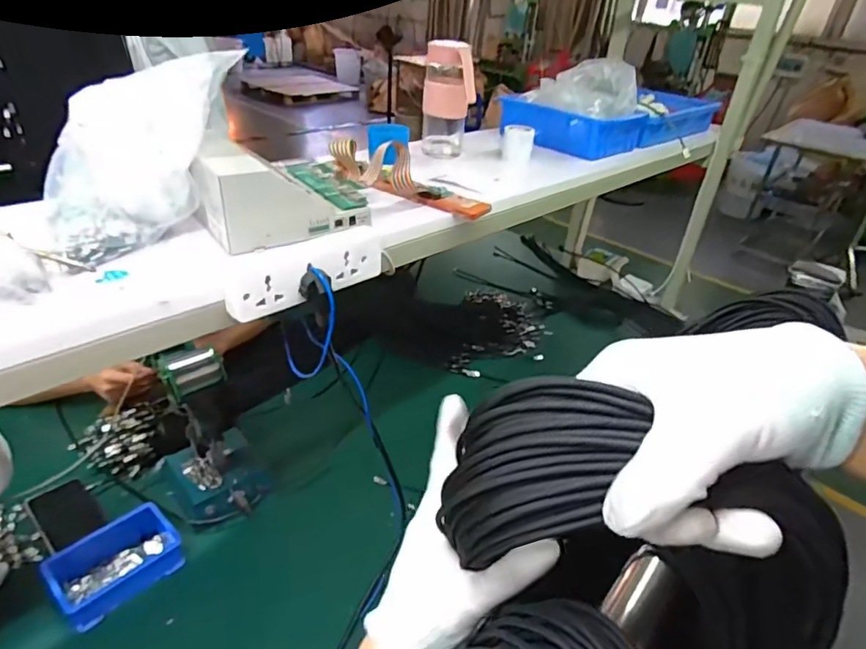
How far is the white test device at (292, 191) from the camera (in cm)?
59.7
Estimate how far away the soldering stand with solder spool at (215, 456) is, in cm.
83.4
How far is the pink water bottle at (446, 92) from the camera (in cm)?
83.9
